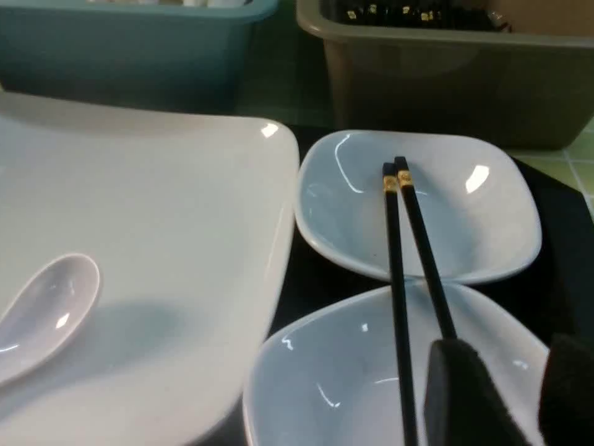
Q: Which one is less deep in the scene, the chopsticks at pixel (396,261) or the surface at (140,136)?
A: chopsticks at pixel (396,261)
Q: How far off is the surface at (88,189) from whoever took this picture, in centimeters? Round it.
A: 34
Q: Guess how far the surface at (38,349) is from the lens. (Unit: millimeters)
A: 238
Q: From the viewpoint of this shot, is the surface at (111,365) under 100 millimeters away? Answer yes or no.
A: no
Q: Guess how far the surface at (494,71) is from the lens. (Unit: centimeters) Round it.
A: 34
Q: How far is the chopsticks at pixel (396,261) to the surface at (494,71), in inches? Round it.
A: 6
